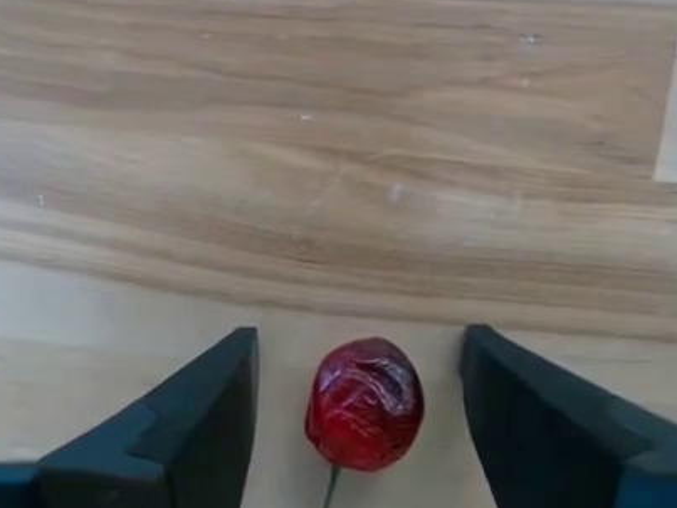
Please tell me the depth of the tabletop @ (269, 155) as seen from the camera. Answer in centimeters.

Roughly 10.2 cm.

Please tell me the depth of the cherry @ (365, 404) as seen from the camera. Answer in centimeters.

Roughly 9.6 cm.

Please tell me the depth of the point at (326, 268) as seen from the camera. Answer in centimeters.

Roughly 10.5 cm.

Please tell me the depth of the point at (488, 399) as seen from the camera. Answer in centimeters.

Roughly 9.1 cm.

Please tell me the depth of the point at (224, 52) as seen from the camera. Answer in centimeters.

Roughly 10.0 cm.

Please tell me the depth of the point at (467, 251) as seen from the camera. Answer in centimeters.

Roughly 10.4 cm.

